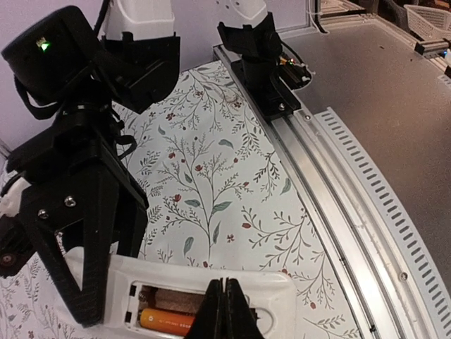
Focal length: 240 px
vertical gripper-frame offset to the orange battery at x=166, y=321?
Go 1.4 centimeters down.
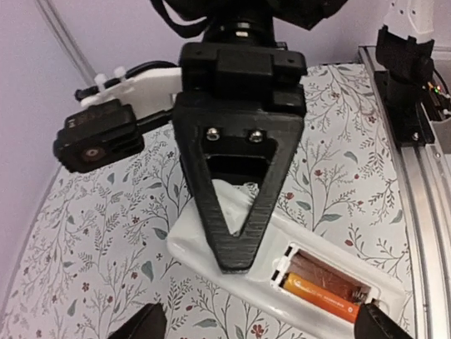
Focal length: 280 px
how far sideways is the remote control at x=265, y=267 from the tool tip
Approximately 0.3 centimeters right.
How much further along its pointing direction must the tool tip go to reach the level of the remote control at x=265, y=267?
3.8 centimeters more.
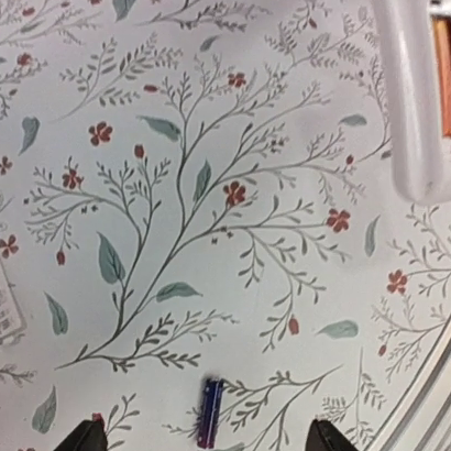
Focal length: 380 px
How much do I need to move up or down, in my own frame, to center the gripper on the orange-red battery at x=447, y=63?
That's 10.3 centimeters up, gripper frame.
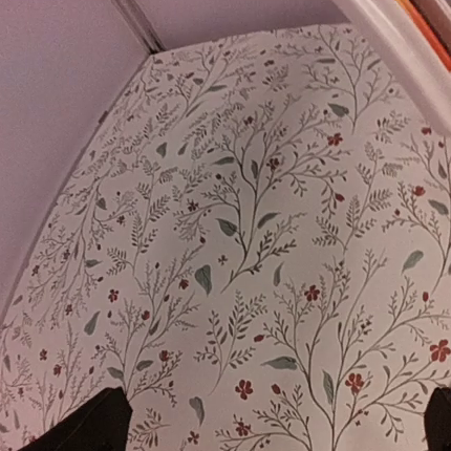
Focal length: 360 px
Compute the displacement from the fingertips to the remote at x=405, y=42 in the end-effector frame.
To get to the remote at x=405, y=42: 5.2 centimeters right, 10.4 centimeters up and 8.5 centimeters forward.
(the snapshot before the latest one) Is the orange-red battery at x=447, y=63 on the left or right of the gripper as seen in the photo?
I'd say right.
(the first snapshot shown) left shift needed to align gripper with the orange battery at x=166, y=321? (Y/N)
Y.
